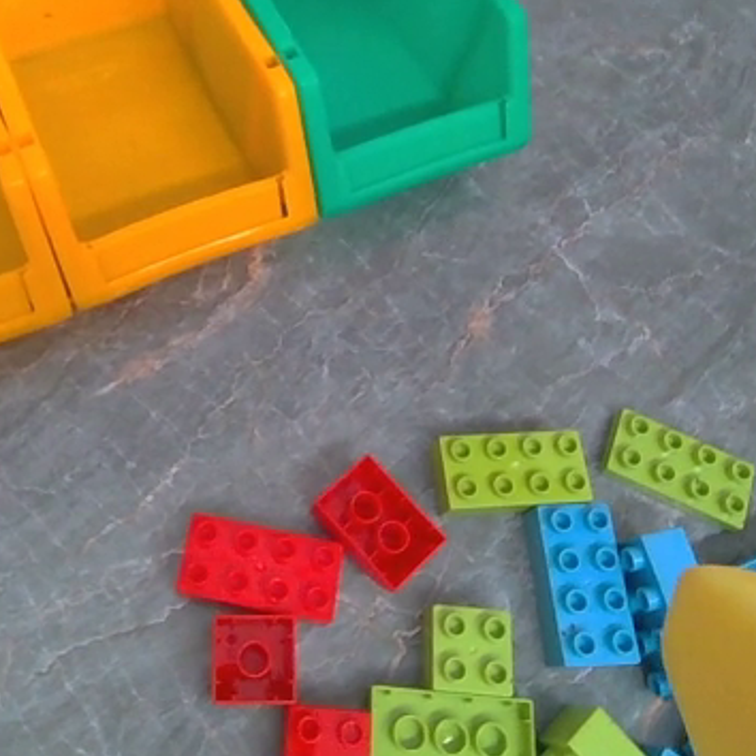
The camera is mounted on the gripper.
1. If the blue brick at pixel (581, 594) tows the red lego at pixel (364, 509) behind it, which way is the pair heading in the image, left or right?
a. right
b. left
a
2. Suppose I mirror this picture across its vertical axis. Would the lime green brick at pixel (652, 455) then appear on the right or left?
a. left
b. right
a
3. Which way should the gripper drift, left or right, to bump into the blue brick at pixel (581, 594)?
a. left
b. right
b
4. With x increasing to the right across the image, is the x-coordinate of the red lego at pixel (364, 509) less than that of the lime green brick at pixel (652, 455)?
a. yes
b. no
a
